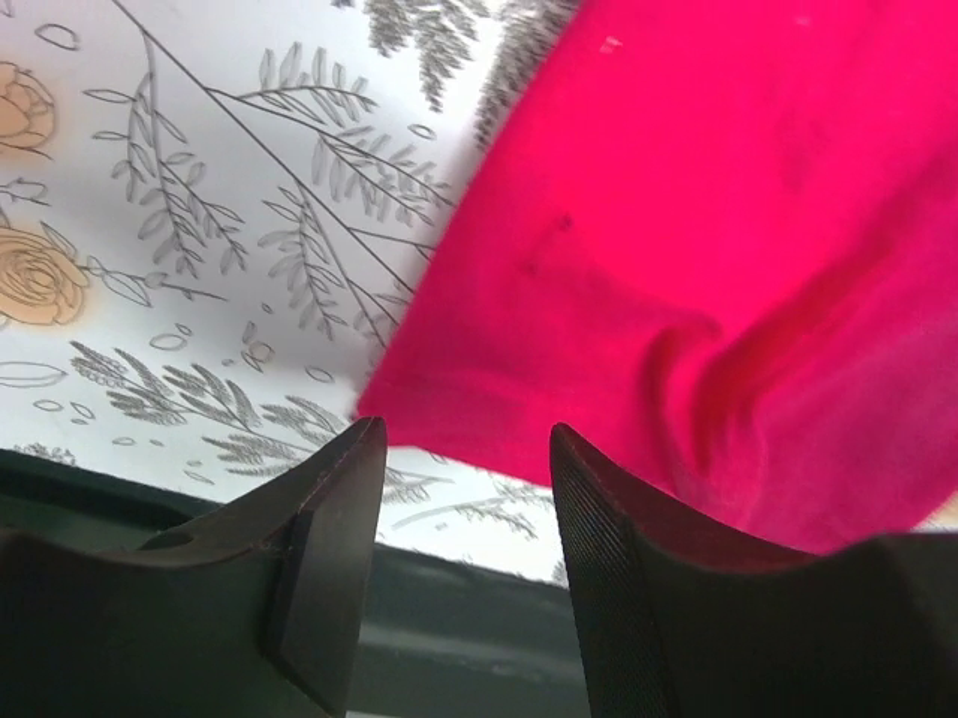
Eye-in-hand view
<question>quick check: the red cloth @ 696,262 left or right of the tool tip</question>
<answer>Going by the photo, right.</answer>
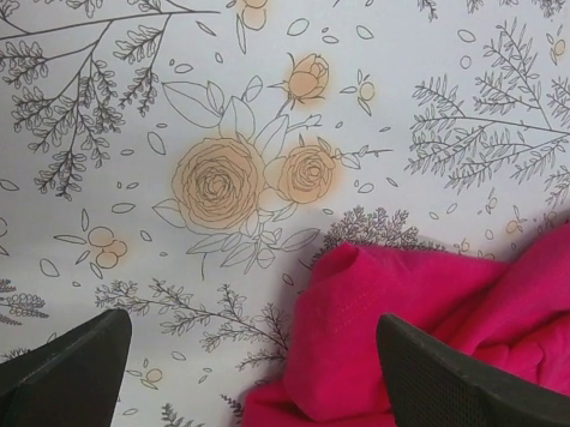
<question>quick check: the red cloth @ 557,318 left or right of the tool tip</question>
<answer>Going by the photo, right.</answer>
